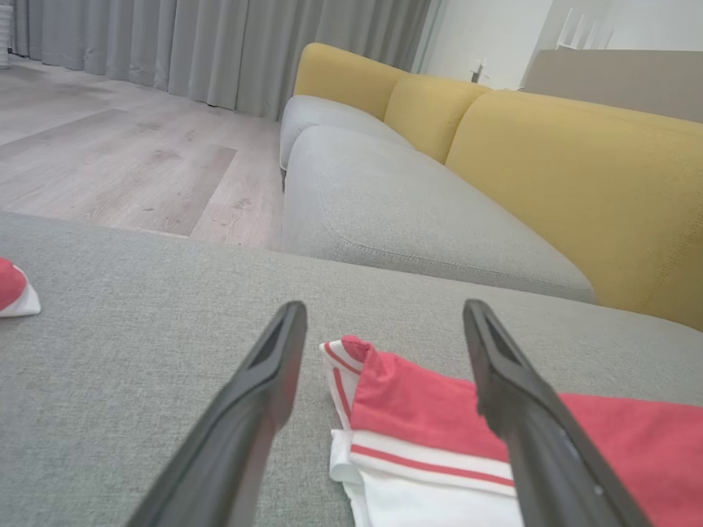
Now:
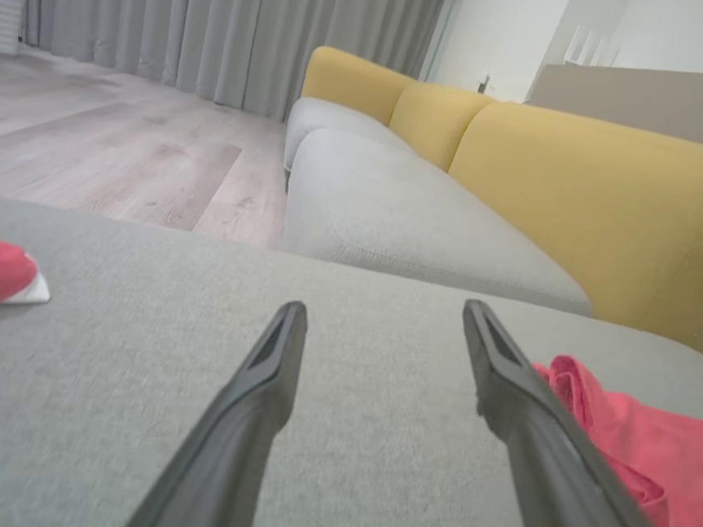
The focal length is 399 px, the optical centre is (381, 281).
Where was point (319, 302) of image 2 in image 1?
[318, 301]
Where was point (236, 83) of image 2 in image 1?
[228, 84]
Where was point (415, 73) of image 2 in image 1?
[407, 66]
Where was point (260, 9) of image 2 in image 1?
[248, 8]
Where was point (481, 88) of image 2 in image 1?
[475, 77]
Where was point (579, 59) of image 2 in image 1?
[573, 43]
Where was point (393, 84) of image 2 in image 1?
[385, 77]
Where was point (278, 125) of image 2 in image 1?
[272, 124]
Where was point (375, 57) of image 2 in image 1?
[367, 52]
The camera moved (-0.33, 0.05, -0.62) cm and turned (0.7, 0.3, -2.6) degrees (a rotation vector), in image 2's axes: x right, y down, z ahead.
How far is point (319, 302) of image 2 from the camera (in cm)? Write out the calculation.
In image 1: (318, 301)
Lens distortion: small
With the camera's turn undone = (318, 301) rotated by (-0.7, -0.3, 2.6) degrees = (315, 303)
Shift in x = 315 - 319 = -4 px, too small to triangulate
Depth ≈ 32.6 cm
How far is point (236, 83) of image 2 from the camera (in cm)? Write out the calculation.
In image 1: (228, 84)
Lens distortion: small
With the camera's turn undone = (228, 84) rotated by (-0.7, -0.3, 2.6) degrees = (235, 83)
Shift in x = 235 - 236 = -1 px, too small to triangulate
Depth ≈ 320.3 cm
